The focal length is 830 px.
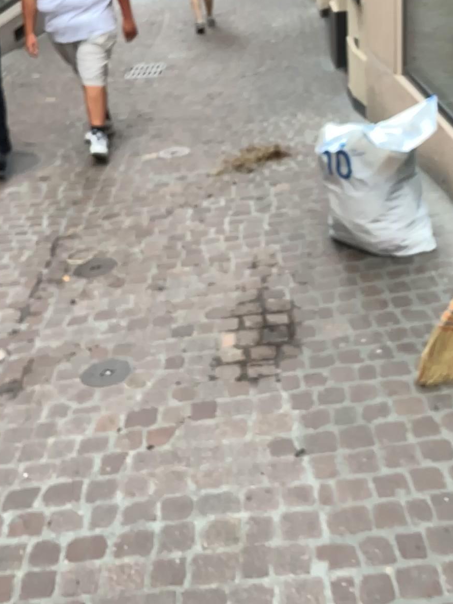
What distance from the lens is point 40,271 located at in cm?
392

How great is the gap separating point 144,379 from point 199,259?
961mm

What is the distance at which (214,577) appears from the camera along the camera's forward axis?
83.4 inches

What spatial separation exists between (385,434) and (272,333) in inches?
28.9

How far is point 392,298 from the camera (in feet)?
10.6

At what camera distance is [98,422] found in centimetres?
278

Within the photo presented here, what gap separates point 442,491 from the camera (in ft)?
7.46

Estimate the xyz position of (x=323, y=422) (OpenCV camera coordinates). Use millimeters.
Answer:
(299, 370, 2613)

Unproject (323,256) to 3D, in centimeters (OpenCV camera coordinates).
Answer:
(42, -20, 363)

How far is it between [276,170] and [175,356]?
1.94 meters

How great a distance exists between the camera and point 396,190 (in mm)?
3412

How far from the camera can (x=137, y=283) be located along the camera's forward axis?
3.68m

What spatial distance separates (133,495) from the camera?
243cm

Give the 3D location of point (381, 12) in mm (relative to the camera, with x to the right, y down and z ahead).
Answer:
(892, -1670, 4661)

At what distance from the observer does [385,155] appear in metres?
3.29
